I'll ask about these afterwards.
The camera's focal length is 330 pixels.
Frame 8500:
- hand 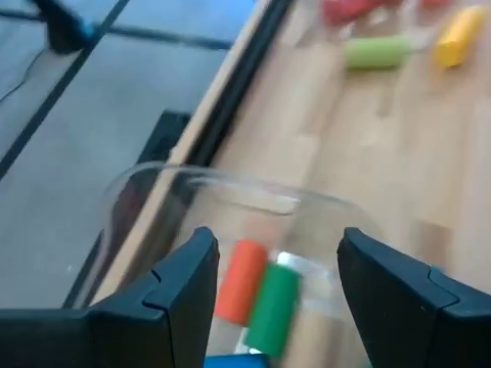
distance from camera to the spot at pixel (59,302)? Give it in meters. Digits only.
1.158
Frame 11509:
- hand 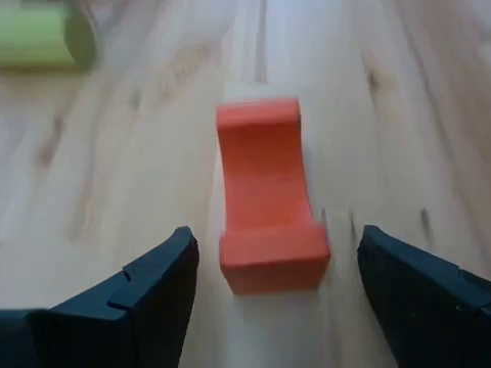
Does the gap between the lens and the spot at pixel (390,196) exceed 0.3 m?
no
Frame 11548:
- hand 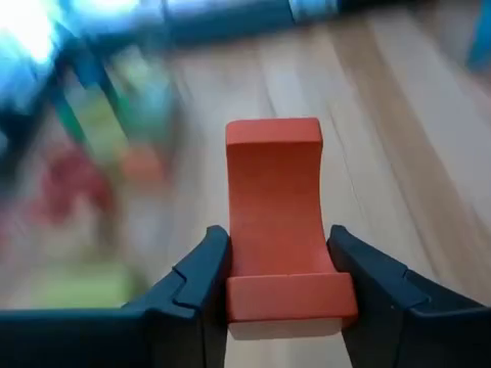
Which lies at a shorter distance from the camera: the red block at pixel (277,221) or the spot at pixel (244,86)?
red block at pixel (277,221)
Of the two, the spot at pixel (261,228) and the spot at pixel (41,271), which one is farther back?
spot at pixel (41,271)
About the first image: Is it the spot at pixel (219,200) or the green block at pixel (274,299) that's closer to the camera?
green block at pixel (274,299)
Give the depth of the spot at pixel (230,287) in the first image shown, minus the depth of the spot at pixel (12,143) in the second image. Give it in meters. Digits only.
0.089
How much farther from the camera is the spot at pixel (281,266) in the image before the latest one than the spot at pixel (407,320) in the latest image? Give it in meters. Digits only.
0.035
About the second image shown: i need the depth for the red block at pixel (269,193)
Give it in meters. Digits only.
0.112
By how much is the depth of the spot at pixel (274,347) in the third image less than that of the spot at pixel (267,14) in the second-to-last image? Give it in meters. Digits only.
0.035
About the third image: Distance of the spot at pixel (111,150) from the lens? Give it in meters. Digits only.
0.240
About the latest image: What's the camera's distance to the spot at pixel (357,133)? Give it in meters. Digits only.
0.240
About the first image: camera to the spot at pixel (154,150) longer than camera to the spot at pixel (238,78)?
yes
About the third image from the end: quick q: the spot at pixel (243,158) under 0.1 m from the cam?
no
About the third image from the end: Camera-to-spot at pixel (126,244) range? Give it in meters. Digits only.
0.290
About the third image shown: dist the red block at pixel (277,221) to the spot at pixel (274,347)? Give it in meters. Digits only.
0.102
